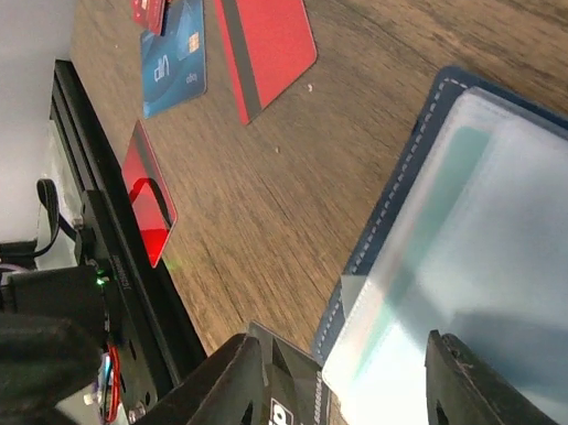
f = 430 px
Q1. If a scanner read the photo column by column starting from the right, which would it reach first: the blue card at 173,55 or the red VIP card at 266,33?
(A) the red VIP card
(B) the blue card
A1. (A)

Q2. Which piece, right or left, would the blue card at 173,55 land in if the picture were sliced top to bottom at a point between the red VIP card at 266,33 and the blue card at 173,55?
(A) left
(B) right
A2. (A)

